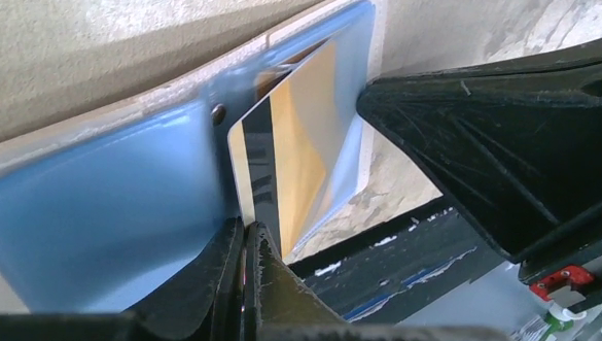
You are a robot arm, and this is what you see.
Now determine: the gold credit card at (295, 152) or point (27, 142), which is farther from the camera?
the gold credit card at (295, 152)

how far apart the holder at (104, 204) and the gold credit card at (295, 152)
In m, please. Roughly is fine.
roughly 0.07 m

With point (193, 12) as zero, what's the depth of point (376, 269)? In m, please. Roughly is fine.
roughly 0.17 m

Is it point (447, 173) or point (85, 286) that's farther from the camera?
point (447, 173)

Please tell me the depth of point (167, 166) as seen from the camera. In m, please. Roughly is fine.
roughly 0.13 m

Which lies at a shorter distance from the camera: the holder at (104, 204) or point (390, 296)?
the holder at (104, 204)

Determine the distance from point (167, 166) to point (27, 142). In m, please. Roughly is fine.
roughly 0.04 m

